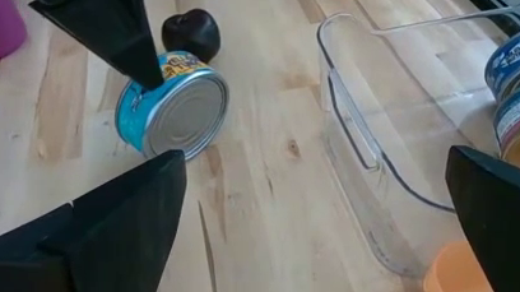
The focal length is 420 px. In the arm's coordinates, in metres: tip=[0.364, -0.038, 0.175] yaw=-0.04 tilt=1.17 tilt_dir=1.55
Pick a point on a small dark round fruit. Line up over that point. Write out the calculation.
Small dark round fruit: pixel (191, 33)
Spot straight below the gripper: below the picture
Gap right in the picture ≈ -0.105 m
Gap up in the picture ≈ 0.255 m
Picture right, in the arm's axes = (cos(yaw), sin(yaw)) = (cos(-0.04), sin(-0.04)) = (0.999, -0.040)
Picture up, in the arm's axes = (-sin(yaw), cos(yaw)) = (0.040, 0.999)
Move = gap right × picture right + gap up × picture up = -0.105 × (0.999, -0.040) + 0.255 × (0.040, 0.999) = (-0.095, 0.259) m
New position = tip + move = (0.364, -0.038) + (-0.095, 0.259) = (0.269, 0.221) m
Distance to move = √((-0.095)² + 0.259²) = 0.276 m
Lined up before the move (within 0.02 m)? 0.276 ≥ 0.02, so no
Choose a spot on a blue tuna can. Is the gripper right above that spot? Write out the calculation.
Blue tuna can: pixel (171, 115)
Spot straight below the gripper: below the picture
Gap right in the picture ≈ -0.097 m
Gap up in the picture ≈ 0.137 m
Picture right, in the arm's axes = (cos(yaw), sin(yaw)) = (cos(-0.04), sin(-0.04)) = (0.999, -0.040)
Picture up, in the arm's axes = (-sin(yaw), cos(yaw)) = (0.040, 0.999)
Move = gap right × picture right + gap up × picture up = -0.097 × (0.999, -0.040) + 0.137 × (0.040, 0.999) = (-0.091, 0.141) m
New position = tip + move = (0.364, -0.038) + (-0.091, 0.141) = (0.273, 0.103) m
Distance to move = √((-0.091)² + 0.141²) = 0.168 m
Lined up (within 0.02 m)? 0.168 ≥ 0.02, so no
